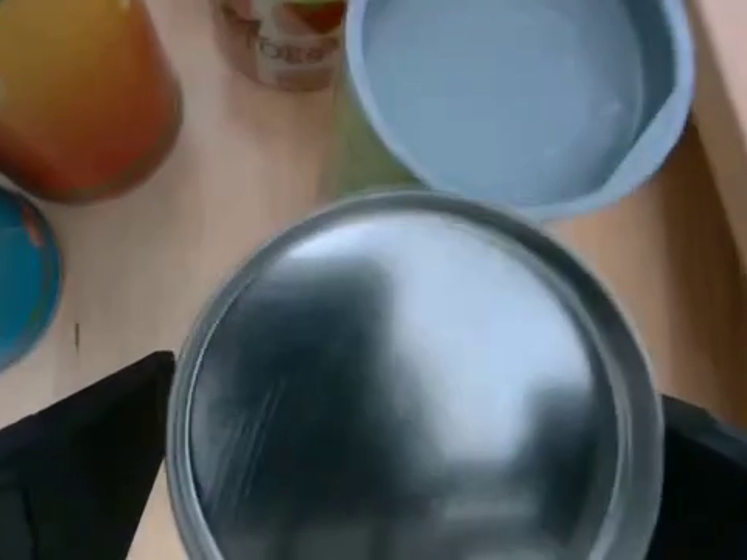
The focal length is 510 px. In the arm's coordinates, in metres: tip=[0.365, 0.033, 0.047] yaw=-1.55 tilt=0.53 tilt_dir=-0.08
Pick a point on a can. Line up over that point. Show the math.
Can: pixel (33, 77)
Going straight down, the gripper lands at: (361, 369)
Gap right in the picture ≈ -0.068 m
Gap up in the picture ≈ 0.057 m
Picture right, in the arm's axes = (cos(yaw), sin(yaw)) = (cos(-1.55), sin(-1.55)) = (0.021, -1.000)
Picture up, in the arm's axes = (-sin(yaw), cos(yaw)) = (1.000, 0.021)
Move = gap right * picture right + gap up * picture up = -0.068 * (0.021, -1.000) + 0.057 * (1.000, 0.021) = (0.056, 0.069) m
New position = tip + move = (0.365, 0.033) + (0.056, 0.069) = (0.421, 0.102) m
Distance to move = sqrt(0.056^2 + 0.069^2) = 0.089 m
Lined up before the move (within 0.02 m)? 0.089 >= 0.02, so no
